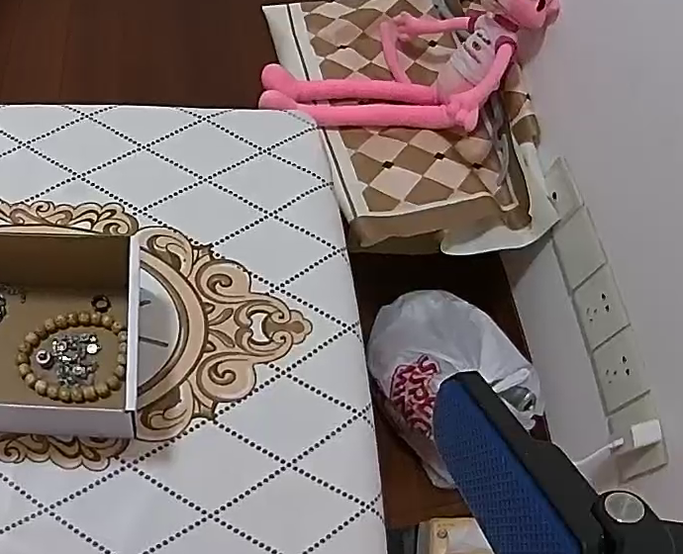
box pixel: <35, 417>
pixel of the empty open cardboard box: not visible
